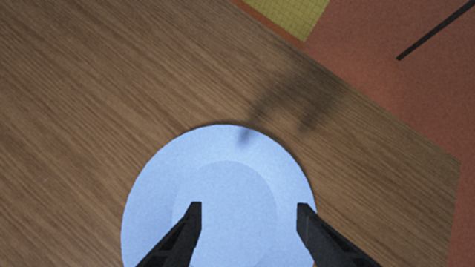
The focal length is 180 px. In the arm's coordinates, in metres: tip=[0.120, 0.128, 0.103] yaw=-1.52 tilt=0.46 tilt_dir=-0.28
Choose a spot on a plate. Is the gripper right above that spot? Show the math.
Plate: at (231, 196)
Going straight down, the gripper lands at: (229, 211)
Offset right in the image: about 0.003 m
Offset up in the image: about 0.018 m
Image right, in the arm's axes = (cos(yaw), sin(yaw)) = (cos(-1.52), sin(-1.52)) = (0.051, -0.999)
Image up, in the arm's axes = (-sin(yaw), cos(yaw)) = (0.999, 0.051)
Move = offset right * image right + offset up * image up = 0.003 * (0.051, -0.999) + 0.018 * (0.999, 0.051) = (0.018, -0.002) m
Goal = tip + move = (0.120, 0.128) + (0.018, -0.002) = (0.138, 0.126) m
Length of the move = sqrt(0.018^2 + (-0.002)^2) = 0.018 m
Lined up (within 0.02 m)? 0.018 < 0.02, so yes
